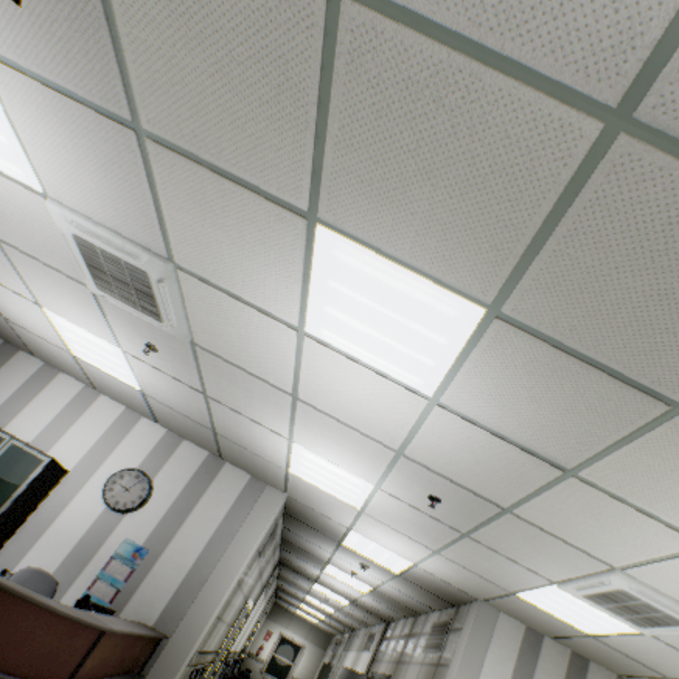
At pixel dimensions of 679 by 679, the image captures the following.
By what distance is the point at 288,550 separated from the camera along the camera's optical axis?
32.5 feet

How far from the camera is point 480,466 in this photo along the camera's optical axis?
3555 millimetres

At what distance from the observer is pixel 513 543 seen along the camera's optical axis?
4293 millimetres

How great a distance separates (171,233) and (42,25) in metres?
1.11

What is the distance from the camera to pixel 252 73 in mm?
2137

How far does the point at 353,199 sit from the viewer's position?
2.33 meters

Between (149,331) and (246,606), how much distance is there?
23.1ft

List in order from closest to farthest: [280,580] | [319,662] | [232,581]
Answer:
[232,581] < [280,580] < [319,662]

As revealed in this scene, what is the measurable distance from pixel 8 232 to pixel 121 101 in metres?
2.53

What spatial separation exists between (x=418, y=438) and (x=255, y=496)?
12.1ft

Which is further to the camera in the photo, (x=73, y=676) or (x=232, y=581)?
(x=232, y=581)

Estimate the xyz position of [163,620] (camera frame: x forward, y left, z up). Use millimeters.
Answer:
(5738, 2051, -3331)

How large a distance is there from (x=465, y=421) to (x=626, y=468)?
100 centimetres

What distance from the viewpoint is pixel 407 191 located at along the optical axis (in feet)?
7.05

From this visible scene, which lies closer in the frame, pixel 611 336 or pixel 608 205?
pixel 608 205

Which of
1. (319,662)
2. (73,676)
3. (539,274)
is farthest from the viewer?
(319,662)

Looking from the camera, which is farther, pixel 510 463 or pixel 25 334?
pixel 25 334

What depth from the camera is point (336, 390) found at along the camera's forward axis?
3.77 metres

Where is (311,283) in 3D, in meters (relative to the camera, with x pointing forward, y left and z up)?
(2.95, 0.15, 0.31)

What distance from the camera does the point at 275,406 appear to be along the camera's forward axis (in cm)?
456

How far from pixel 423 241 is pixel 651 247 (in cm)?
93

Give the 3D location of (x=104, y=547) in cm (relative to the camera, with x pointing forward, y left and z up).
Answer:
(612, 285, -258)

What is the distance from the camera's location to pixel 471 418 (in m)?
3.18
